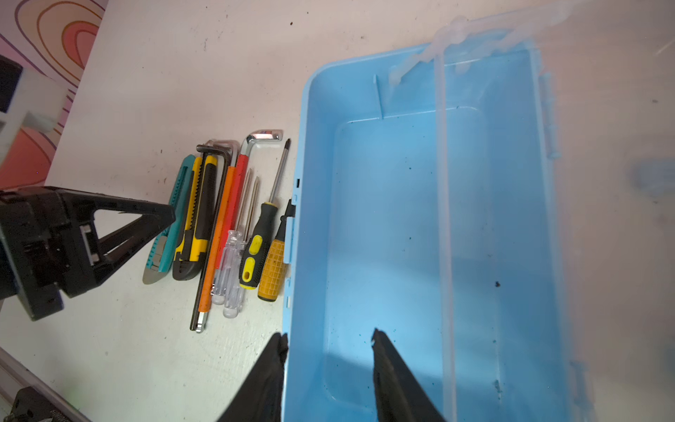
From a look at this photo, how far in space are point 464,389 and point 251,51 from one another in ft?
1.37

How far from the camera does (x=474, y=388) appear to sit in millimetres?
177

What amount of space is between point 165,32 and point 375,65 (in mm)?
414

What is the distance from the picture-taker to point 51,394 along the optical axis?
32.2 cm

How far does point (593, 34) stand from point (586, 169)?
111 millimetres

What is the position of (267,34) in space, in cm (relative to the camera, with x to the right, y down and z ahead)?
(-7.7, -22.2, 32.0)

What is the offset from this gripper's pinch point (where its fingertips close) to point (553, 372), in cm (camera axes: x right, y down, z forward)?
(12.3, 3.0, 3.1)

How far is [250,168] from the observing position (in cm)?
28.3

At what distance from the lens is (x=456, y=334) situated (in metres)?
0.19

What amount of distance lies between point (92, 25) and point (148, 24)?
0.22 m

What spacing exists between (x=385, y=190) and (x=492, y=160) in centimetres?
9.1

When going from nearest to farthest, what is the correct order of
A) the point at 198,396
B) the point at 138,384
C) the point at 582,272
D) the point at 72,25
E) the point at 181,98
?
the point at 582,272, the point at 198,396, the point at 138,384, the point at 181,98, the point at 72,25

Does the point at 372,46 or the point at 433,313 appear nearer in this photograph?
the point at 433,313

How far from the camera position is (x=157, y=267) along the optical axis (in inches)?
11.29

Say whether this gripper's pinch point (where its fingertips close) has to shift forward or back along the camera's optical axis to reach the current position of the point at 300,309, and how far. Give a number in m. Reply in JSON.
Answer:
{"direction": "forward", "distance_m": 0.074}

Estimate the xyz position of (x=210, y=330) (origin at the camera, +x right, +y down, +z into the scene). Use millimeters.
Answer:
(-127, 126, 264)

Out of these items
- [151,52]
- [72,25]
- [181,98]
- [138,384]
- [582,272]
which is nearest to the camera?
[582,272]

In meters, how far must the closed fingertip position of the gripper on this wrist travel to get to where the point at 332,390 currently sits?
0.15

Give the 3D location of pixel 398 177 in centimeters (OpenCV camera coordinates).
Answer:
(7.1, -2.9, 22.3)

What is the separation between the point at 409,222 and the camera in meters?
0.21

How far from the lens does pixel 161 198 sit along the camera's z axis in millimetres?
328

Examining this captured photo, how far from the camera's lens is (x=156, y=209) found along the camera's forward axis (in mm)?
216

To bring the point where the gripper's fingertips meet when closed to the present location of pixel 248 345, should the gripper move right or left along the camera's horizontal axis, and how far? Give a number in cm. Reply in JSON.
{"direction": "left", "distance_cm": 7.7}

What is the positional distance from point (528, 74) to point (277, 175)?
0.22 metres

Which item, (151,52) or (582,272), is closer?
(582,272)

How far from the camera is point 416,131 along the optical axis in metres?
0.23

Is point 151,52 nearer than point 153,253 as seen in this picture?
No
